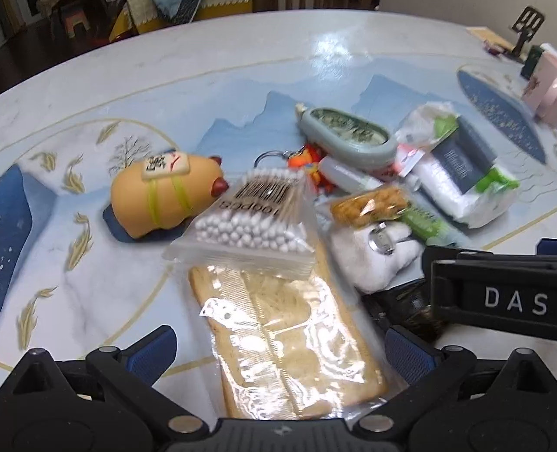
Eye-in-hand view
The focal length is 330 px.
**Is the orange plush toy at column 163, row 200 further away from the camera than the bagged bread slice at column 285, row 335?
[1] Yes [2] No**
1

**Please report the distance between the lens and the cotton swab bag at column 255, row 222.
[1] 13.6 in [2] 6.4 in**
2

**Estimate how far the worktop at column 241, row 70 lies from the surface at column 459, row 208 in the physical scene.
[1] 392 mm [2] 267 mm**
2

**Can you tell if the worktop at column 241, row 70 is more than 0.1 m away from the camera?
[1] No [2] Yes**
2

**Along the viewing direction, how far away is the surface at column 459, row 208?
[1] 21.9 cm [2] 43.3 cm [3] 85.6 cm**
1

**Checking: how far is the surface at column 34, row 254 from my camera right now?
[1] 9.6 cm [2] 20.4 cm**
2

